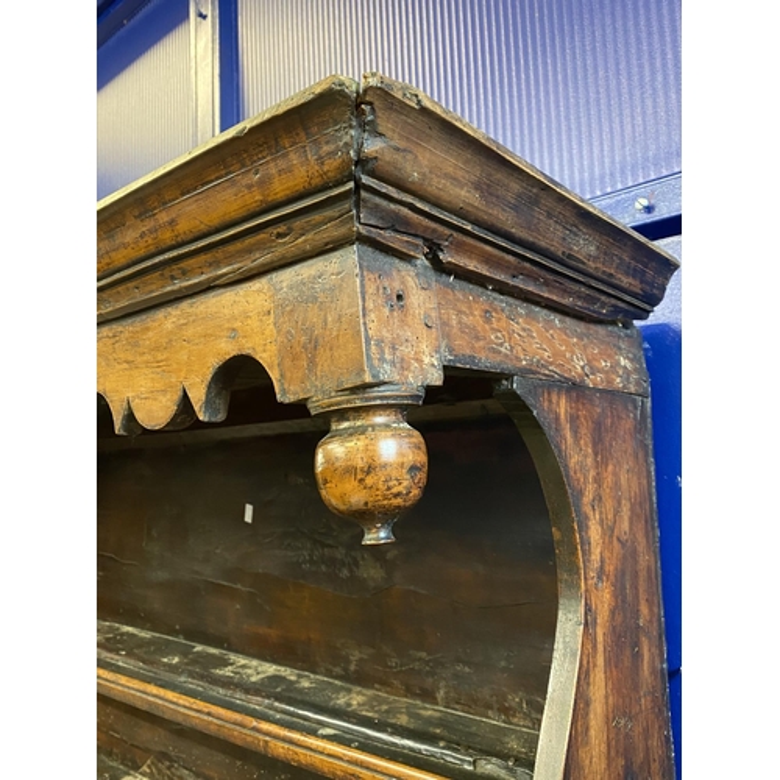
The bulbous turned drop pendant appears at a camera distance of 0.697 metres.
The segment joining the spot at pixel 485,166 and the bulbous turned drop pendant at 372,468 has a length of 0.231 metres.
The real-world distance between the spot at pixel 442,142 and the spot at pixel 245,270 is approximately 0.171 metres.
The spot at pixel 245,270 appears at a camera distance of 0.782 metres.
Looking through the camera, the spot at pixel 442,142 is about 0.723 metres away.
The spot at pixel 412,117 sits 0.696 metres from the camera.
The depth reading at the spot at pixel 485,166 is 0.758 metres.
